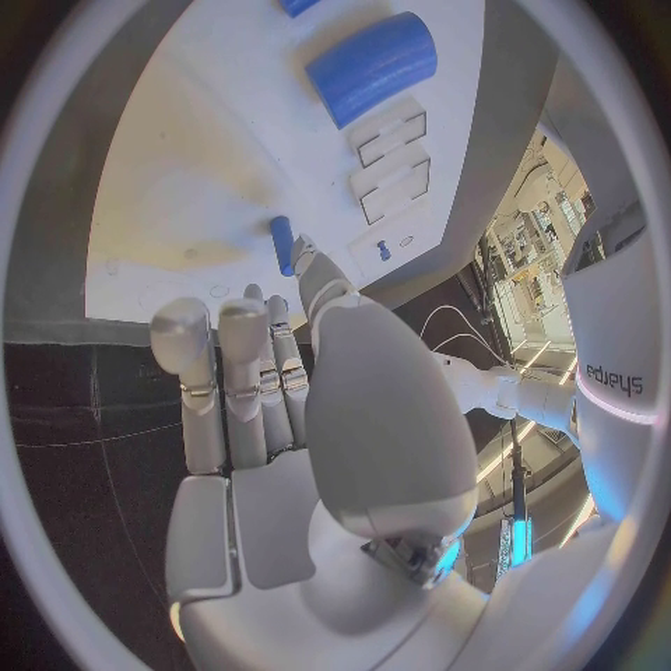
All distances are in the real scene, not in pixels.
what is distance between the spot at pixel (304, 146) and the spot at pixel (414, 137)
About 85 mm, straight-line.
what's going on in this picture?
a grey robot hand reaches over a white table with blue cylindrical pieces and some white parts on it, with part of a robot labelled sharpa off to the right.
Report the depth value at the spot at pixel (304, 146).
I'd estimate 103 mm.
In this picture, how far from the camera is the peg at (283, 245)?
Roughly 134 mm.
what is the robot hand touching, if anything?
its thumb looks to be at or right next to a small blue cylinder on the table.
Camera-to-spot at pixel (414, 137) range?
Roughly 106 mm.
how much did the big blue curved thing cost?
can't tell from a photo
